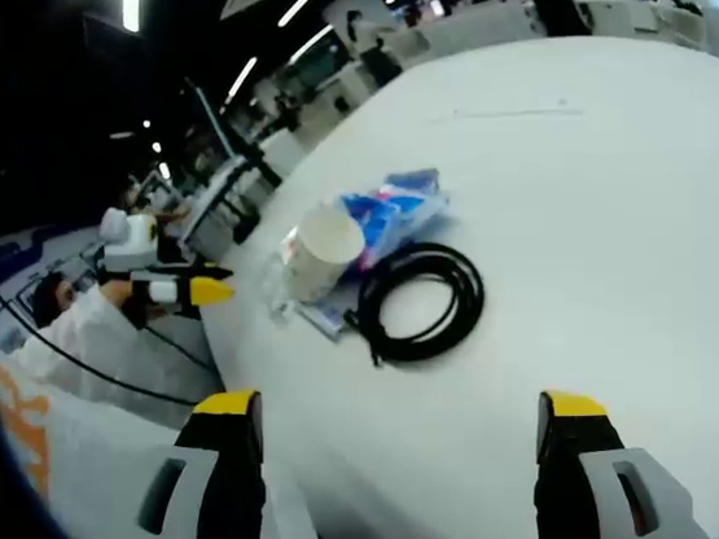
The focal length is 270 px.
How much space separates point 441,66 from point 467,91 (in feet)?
1.325

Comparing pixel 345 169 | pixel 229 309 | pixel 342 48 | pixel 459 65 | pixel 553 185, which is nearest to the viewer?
pixel 553 185

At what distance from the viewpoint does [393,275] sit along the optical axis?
0.834 feet

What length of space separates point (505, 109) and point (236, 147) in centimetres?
74.6

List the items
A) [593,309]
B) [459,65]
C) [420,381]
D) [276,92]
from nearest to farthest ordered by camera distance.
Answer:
1. [593,309]
2. [420,381]
3. [459,65]
4. [276,92]

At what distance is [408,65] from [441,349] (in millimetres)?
2881

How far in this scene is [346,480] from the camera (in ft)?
0.568

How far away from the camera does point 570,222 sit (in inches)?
7.19

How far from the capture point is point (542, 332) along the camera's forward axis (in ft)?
0.509

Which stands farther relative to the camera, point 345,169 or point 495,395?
point 345,169

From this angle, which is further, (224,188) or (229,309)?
(224,188)

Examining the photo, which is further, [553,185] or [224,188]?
[224,188]

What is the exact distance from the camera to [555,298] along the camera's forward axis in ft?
0.529

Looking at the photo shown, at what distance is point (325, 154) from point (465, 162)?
0.473m

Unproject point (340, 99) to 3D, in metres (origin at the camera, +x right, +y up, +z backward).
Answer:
(-0.415, 2.932, -4.095)

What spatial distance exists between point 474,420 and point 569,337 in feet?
0.280

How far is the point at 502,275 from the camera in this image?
201 mm

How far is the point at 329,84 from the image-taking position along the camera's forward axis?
3.938 m

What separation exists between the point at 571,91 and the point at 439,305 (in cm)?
42.4

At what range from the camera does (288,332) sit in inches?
12.98

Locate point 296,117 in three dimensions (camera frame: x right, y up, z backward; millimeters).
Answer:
(-1233, 2769, -4404)

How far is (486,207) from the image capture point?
0.827 ft

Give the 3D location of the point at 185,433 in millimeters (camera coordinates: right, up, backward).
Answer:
(-62, -55, -68)
